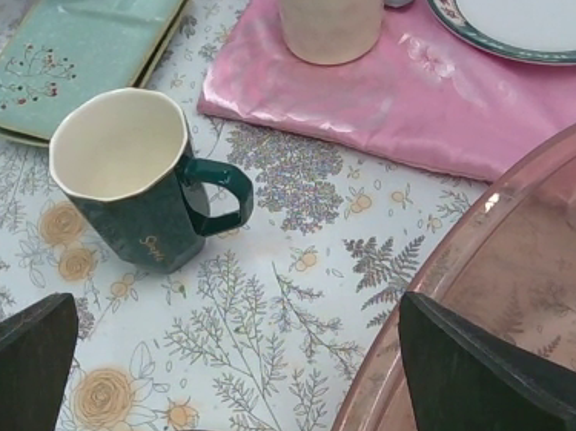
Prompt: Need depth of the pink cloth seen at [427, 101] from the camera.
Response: Roughly 17.8 inches.

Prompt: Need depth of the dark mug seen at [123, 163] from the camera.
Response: Roughly 13.8 inches.

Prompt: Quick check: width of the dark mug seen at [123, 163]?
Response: About 3.0 inches.

